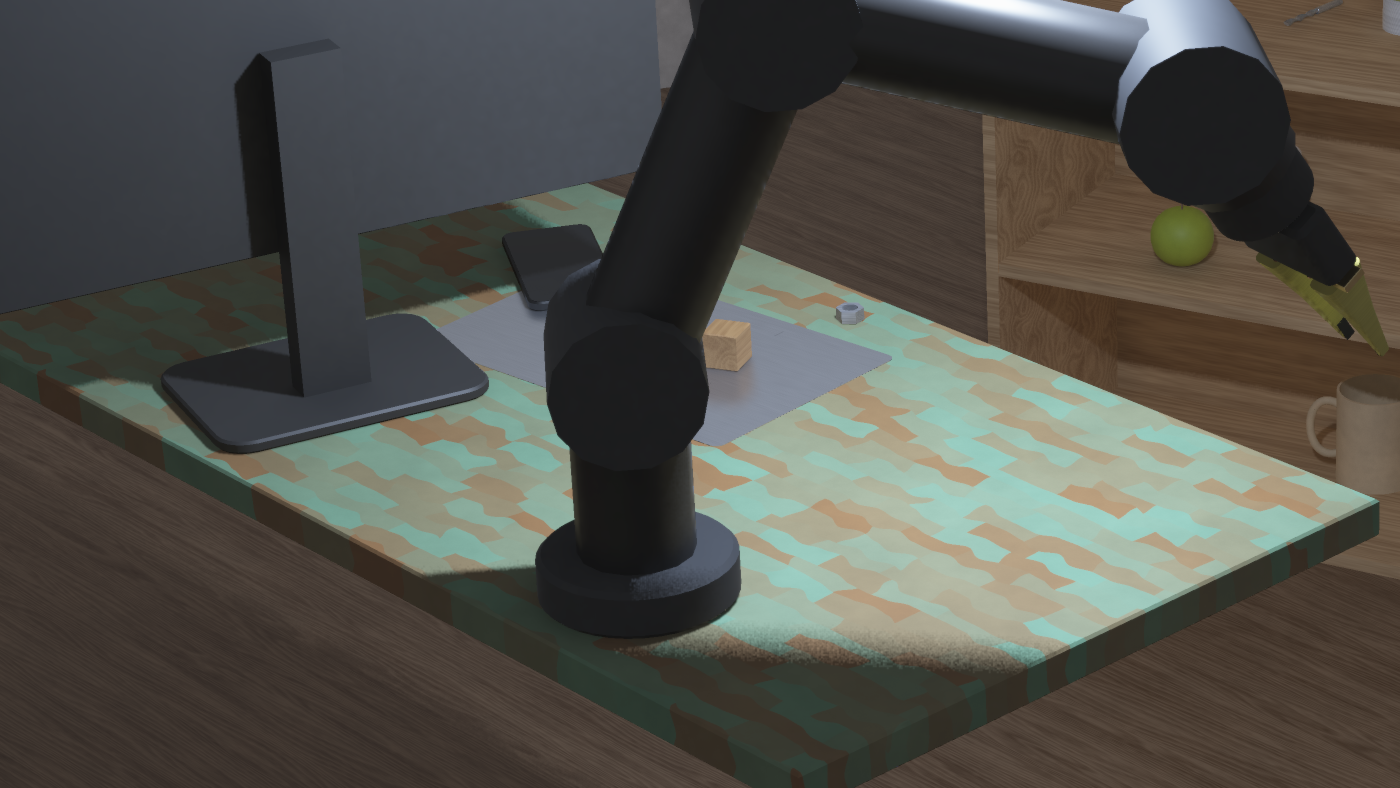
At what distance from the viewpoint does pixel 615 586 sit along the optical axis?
2838 mm

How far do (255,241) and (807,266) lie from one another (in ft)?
8.437

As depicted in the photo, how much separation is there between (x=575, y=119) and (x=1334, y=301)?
71.8 cm

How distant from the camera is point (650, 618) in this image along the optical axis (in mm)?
2833

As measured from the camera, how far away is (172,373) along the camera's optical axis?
3259 mm

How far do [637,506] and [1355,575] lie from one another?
2119 millimetres

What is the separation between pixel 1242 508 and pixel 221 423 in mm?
768

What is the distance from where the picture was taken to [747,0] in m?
2.669

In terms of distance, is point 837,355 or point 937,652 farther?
point 837,355

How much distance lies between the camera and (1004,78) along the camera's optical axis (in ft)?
8.749

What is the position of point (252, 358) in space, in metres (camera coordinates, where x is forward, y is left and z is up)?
(3.278, 0.347, 0.028)

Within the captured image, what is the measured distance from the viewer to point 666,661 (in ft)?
9.224

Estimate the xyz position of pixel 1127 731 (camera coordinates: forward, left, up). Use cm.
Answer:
(449.5, -45.4, -35.9)

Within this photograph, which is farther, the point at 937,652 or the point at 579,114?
the point at 579,114

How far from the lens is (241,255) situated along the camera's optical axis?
3.169 m

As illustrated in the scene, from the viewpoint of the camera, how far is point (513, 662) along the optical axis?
4708 mm

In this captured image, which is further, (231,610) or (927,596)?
(231,610)
